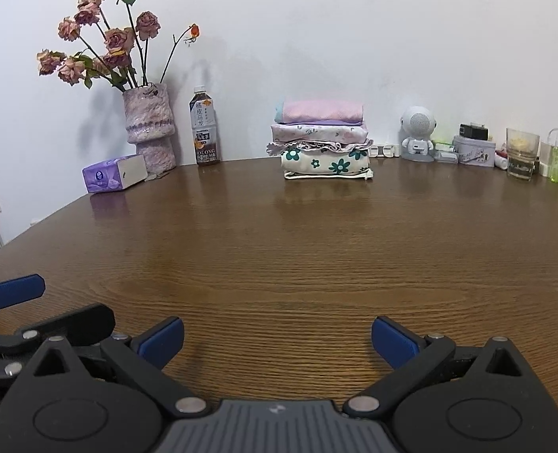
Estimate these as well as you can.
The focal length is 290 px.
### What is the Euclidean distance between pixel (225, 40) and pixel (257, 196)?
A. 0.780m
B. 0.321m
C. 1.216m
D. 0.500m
D.

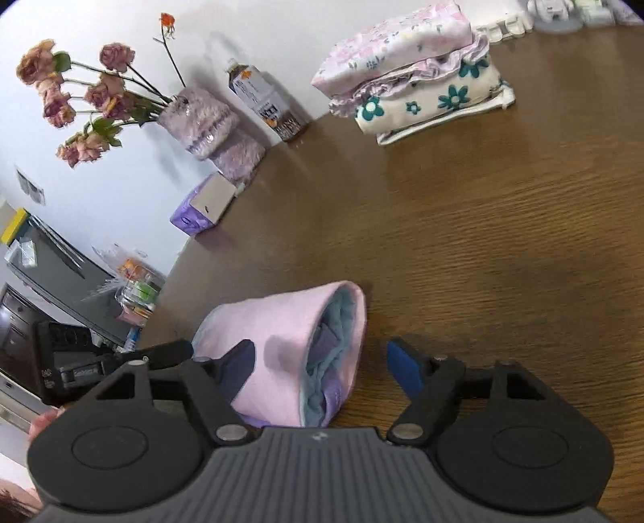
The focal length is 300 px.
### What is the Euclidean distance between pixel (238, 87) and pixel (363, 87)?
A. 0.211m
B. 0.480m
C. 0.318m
C.

